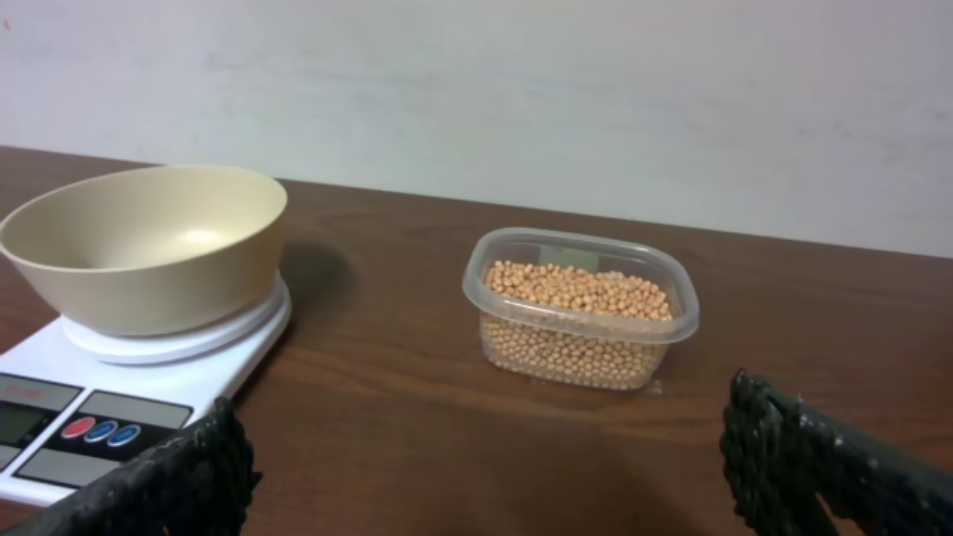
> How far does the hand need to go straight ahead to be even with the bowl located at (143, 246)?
27.7 cm forward.
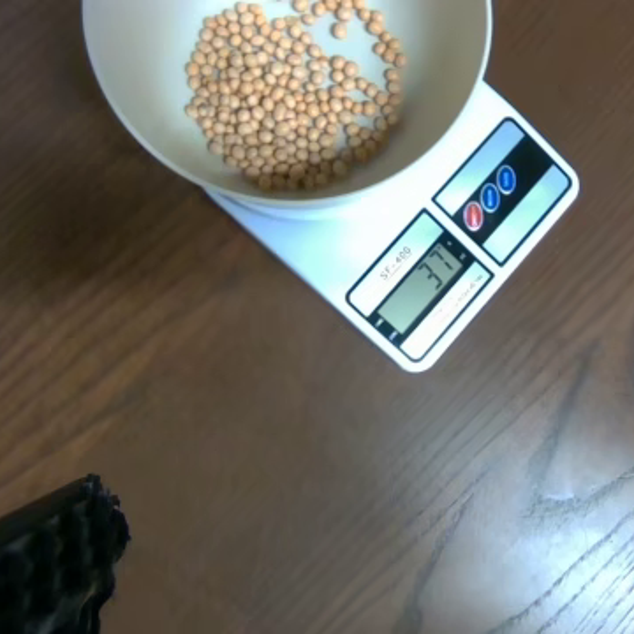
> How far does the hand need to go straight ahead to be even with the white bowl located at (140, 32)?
21.3 cm forward.
